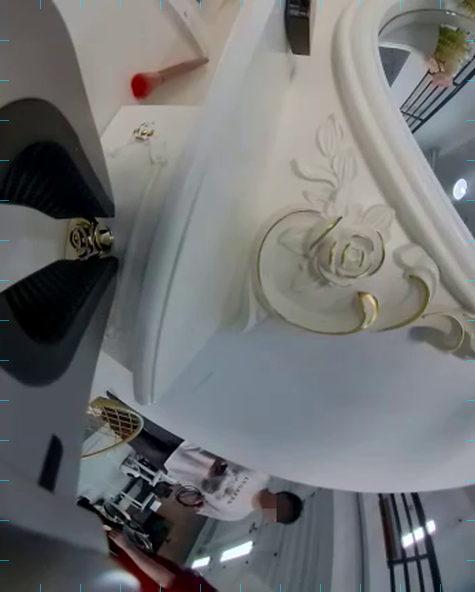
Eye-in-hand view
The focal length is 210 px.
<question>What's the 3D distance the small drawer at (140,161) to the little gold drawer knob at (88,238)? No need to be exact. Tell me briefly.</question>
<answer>Straight line: 51 millimetres.</answer>
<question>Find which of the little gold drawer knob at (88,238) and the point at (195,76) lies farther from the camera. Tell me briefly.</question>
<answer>The point at (195,76), I'd say.</answer>
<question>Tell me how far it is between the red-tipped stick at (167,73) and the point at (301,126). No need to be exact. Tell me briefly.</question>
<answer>~137 millimetres</answer>
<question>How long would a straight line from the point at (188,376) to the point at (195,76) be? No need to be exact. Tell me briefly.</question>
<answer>Approximately 384 millimetres.</answer>
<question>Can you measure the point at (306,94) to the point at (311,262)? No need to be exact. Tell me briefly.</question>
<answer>Just about 174 millimetres.</answer>
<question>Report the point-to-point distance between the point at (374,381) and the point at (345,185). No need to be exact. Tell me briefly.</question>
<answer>Just about 246 millimetres.</answer>
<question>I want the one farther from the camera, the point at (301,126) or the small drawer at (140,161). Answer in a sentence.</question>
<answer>My answer is the point at (301,126).</answer>
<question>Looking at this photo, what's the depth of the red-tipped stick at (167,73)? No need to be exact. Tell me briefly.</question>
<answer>Around 95 millimetres.</answer>
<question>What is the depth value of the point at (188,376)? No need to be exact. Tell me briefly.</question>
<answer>Maybe 314 millimetres.</answer>
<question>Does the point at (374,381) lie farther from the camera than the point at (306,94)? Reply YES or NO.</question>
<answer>YES.</answer>
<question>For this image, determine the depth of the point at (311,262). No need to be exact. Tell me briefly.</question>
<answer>Looks like 189 millimetres.</answer>
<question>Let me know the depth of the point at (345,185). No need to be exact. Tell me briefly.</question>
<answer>Close to 168 millimetres.</answer>
